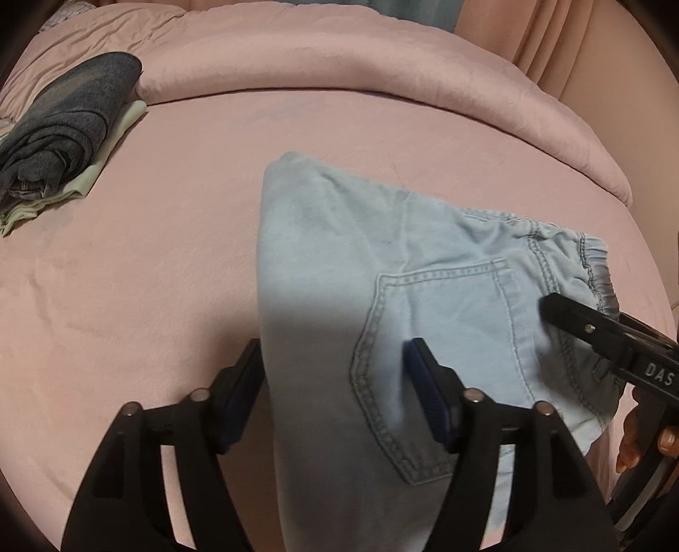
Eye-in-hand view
Would you say point x=280, y=65 or point x=480, y=295 is farther from the camera? Answer in a sentence.
As for point x=280, y=65 and point x=480, y=295, the farther away is point x=280, y=65.
how much further is point x=418, y=164 than point x=185, y=180 from the cam
Measure in inches. Answer in a sentence.
The distance from the camera to point x=418, y=164 exceeds that to point x=185, y=180 by 1.8 inches.
Find the depth of point x=192, y=205. Measure in inches. Answer in a sentence.
Seen from the camera, point x=192, y=205 lies at a depth of 6.2 inches.
How far back from the lens is point x=344, y=351 in inches? Answer in a sentence.
The range from the camera to point x=344, y=351 is 3.9 inches.
Estimate how far from the lens point x=235, y=121 is. Measure in inches. Answer in a sentence.
Point x=235, y=121 appears at a camera distance of 8.7 inches.
